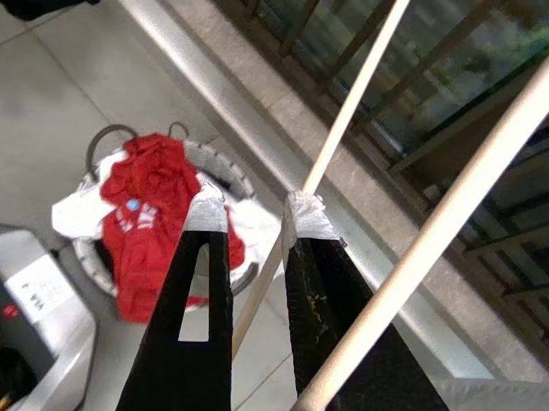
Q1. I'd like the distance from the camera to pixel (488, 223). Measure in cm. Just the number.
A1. 103.5

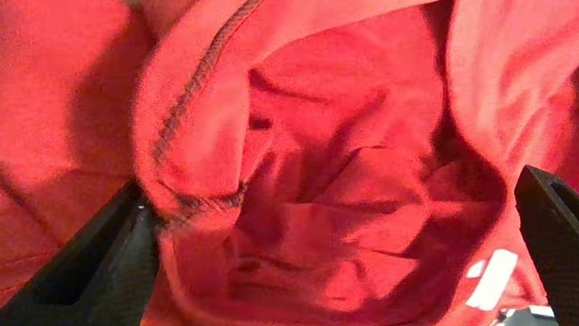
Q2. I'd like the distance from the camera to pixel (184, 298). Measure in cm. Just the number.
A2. 14.4

